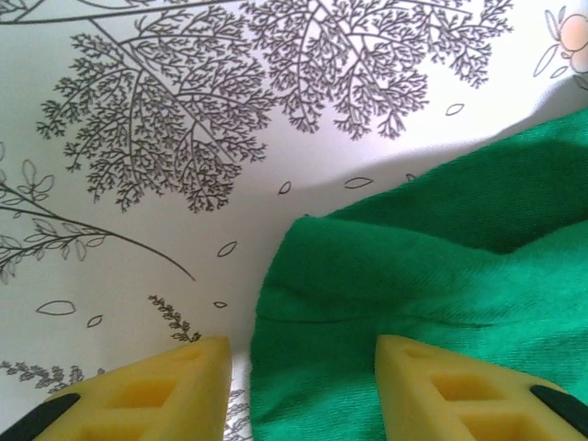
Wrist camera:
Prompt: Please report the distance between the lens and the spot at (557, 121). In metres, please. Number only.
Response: 0.098

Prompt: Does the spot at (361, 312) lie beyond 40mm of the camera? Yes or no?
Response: Yes.

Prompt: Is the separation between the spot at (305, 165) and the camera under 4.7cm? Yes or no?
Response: No.

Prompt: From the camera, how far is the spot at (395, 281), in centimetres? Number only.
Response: 8.6

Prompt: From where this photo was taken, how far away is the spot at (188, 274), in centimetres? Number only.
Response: 9.1

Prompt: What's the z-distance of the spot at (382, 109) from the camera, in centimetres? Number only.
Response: 9.3

